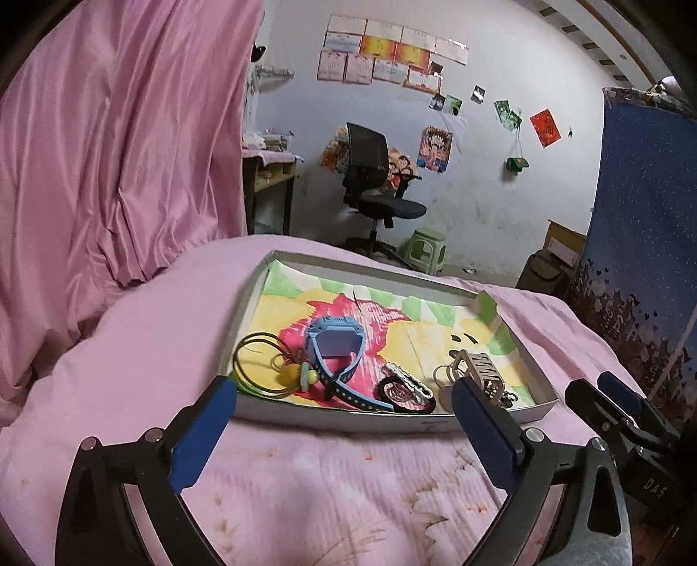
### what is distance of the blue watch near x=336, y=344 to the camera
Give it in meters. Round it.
0.24 m

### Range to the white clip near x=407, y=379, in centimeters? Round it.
24 cm

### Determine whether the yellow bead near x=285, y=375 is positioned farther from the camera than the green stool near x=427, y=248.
no

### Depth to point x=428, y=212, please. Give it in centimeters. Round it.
199 cm

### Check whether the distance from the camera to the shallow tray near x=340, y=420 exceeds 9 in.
no

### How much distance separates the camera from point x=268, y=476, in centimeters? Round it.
14 cm

